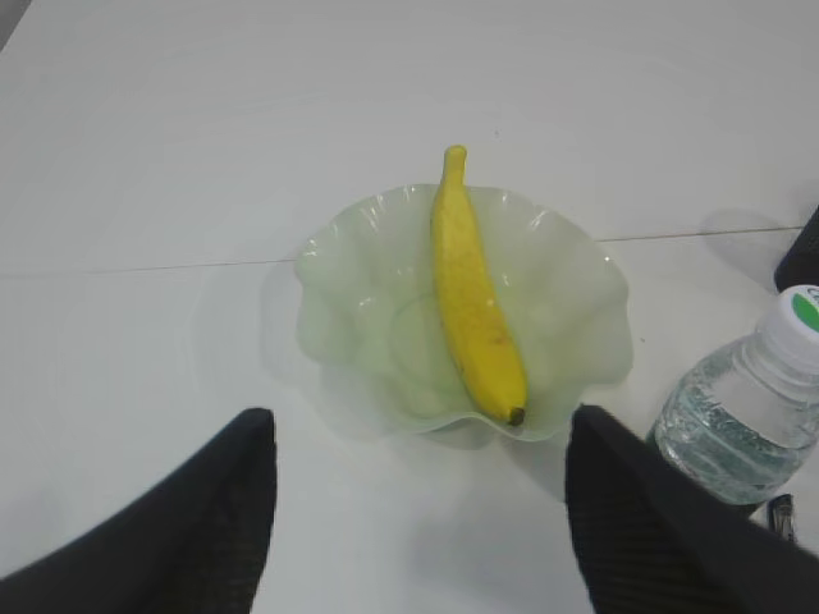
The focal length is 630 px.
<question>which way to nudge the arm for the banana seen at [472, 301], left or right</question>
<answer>For alignment with the banana seen at [472, 301], the direction of travel is right.</answer>
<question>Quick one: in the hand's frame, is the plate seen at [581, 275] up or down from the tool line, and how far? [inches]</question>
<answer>The up/down offset of the plate seen at [581, 275] from the tool axis, in the end effector's frame, is 3.0 inches down.</answer>
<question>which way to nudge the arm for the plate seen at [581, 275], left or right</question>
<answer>For alignment with the plate seen at [581, 275], the direction of travel is right.</answer>
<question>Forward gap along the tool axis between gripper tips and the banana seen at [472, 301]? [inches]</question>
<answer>The approach depth from the fingertips to the banana seen at [472, 301] is about 11.4 inches.</answer>
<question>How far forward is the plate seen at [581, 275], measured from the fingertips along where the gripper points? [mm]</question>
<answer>The axial distance from the jaws to the plate seen at [581, 275] is 308 millimeters.</answer>
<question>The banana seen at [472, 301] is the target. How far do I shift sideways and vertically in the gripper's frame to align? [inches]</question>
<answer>Aligning the claw with the banana seen at [472, 301] in the end effector's frame takes 1.5 inches right and 3.5 inches down.</answer>
